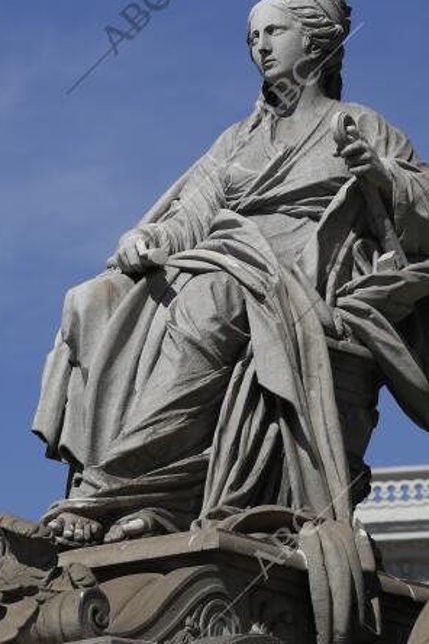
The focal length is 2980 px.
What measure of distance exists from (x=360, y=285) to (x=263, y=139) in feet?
3.17

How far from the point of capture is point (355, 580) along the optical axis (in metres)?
12.3

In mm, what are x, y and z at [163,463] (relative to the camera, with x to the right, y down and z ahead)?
(-222, 610, 12862)

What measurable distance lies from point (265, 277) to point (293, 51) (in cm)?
140

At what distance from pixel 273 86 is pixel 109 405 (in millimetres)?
1839

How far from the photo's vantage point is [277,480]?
12880 mm

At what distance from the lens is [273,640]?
11.6 meters

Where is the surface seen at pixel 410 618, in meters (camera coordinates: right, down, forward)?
(0.85, 1.28, 12.88)

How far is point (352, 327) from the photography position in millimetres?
13191

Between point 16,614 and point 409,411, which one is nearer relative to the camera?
point 16,614

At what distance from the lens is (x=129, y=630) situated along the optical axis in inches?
450

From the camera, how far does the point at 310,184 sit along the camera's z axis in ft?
44.3

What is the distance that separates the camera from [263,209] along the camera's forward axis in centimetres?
1359

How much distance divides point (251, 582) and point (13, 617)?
1070mm

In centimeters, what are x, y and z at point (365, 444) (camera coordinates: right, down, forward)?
(68, 55, 1336)

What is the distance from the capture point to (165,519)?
1264 centimetres

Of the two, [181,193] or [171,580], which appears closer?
[171,580]

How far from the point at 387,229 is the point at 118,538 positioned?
2.04 metres

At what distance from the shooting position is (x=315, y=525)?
12.5 meters

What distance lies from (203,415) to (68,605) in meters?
1.77

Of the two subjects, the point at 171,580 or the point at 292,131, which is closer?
the point at 171,580
